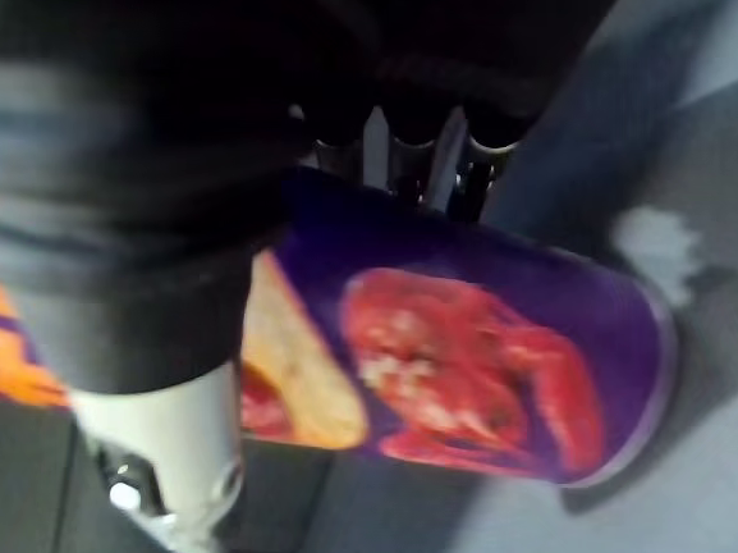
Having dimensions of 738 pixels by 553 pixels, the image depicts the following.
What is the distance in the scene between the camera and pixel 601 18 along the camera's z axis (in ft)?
0.226

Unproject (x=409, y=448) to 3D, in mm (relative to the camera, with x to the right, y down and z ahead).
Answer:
(10, 41, 90)

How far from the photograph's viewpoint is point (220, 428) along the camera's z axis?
0.222 ft

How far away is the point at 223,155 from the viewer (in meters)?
0.047

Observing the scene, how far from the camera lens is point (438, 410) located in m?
0.086

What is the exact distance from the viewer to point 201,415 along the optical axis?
6.4cm

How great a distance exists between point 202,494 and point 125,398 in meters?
0.026

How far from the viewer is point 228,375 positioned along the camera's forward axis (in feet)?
0.216

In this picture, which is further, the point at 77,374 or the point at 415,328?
the point at 415,328

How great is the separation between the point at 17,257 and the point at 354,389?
0.062 metres

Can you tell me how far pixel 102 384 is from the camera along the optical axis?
0.057 m

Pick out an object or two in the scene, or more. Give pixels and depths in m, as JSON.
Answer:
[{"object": "can", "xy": [466, 359], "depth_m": 0.086}]

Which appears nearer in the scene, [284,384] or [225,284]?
[225,284]

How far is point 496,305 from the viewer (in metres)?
0.088

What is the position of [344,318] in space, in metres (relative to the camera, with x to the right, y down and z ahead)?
(-0.005, 0.009, 0.081)

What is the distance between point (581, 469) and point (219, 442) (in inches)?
3.51

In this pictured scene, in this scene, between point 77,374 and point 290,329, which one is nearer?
point 77,374

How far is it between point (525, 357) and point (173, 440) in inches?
2.90
